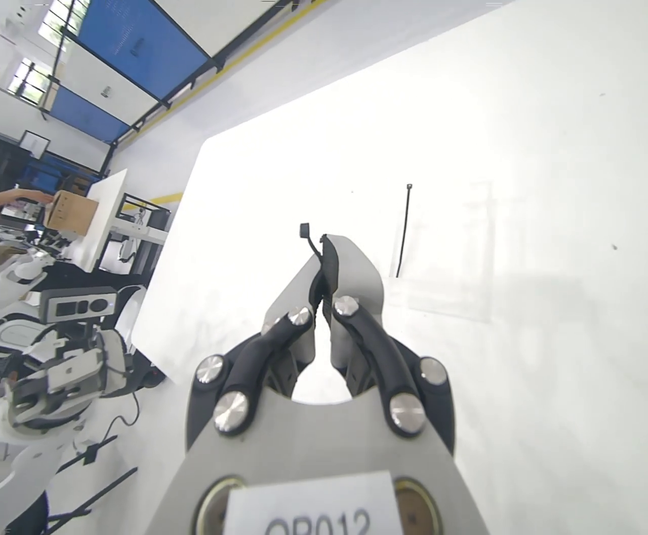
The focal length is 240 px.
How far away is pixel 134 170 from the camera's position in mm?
3156

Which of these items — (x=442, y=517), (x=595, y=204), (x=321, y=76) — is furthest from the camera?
(x=321, y=76)

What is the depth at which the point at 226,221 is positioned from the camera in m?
0.471

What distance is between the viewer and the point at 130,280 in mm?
1818

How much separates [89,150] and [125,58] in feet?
6.304

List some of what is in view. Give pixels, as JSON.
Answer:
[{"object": "clear plastic sheet", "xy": [444, 288]}]

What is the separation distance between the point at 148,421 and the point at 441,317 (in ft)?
7.214

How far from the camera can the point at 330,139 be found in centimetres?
36.8

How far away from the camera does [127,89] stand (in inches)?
115.17

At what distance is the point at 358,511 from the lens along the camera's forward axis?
0.043 metres

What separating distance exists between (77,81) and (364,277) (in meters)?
4.813

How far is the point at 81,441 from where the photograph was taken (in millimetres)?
2005

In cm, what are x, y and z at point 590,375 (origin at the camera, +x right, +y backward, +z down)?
(17.9, -15.6, 8.4)

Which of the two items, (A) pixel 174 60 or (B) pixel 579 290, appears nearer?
(B) pixel 579 290

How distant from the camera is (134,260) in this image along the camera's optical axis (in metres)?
2.051

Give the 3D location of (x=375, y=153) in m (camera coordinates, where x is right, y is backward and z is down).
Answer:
(0.065, -0.313, -0.137)

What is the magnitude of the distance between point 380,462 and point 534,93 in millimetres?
332

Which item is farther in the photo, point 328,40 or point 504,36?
point 328,40
